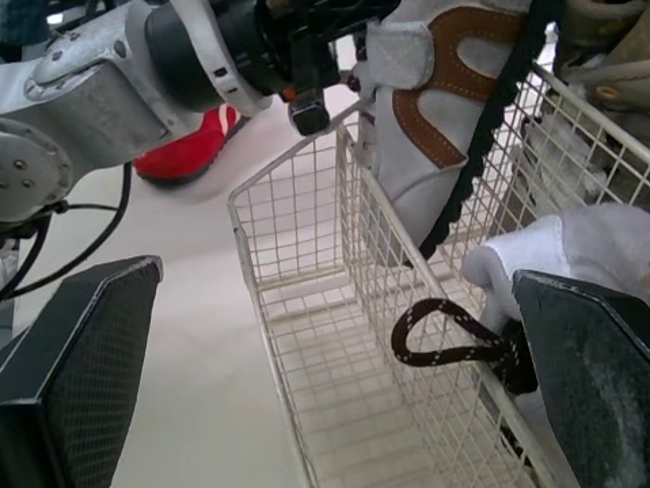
### What's the depth to pixel x=72, y=312?
[a] 0.33 meters [b] 0.07 meters [c] 0.15 meters
b

### How far does the camera sit from pixel x=130, y=344?
[a] 0.03 meters [b] 0.08 meters [c] 0.06 meters [d] 0.04 meters
b

### How far away does pixel x=362, y=429 sit from the point where this was shot?
[a] 0.59 meters [b] 0.29 meters [c] 1.20 meters [d] 2.43 meters
b

### How far away does pixel x=585, y=338 sit from the point where this was shot?
[a] 0.12 meters [b] 0.08 meters
b

### Pick the nearer of pixel x=29, y=199 and pixel x=341, y=340.
[a] pixel x=29, y=199 [b] pixel x=341, y=340
a

### What is the distance between the camera and pixel x=448, y=23?
[a] 0.18 meters [b] 0.12 meters
a

### Roughly how far is pixel x=585, y=338 from pixel x=341, y=340 in the actual scene?
[a] 0.26 meters [b] 1.71 meters [c] 0.91 meters [d] 0.49 meters
a

